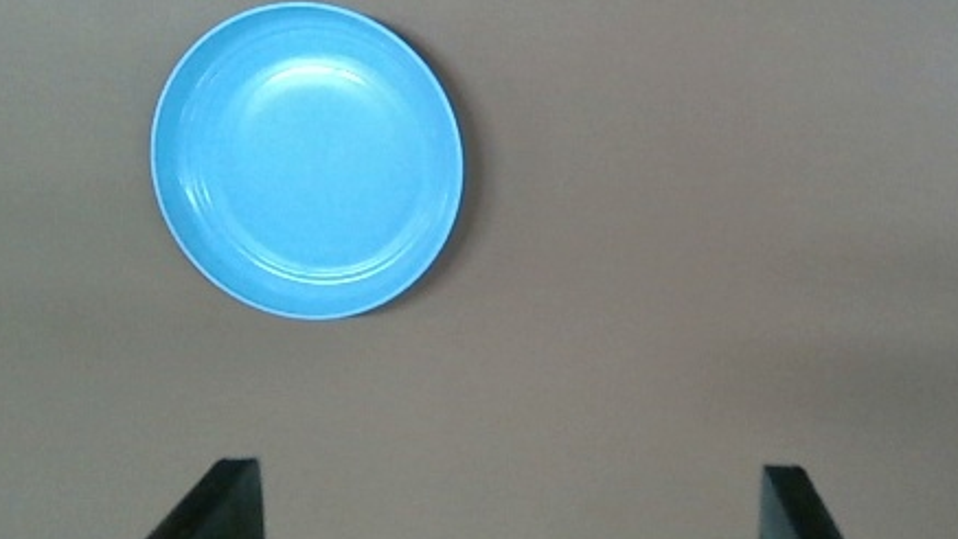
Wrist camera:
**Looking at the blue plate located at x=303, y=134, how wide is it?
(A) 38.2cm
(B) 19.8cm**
B

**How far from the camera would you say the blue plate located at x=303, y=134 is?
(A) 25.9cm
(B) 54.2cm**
B

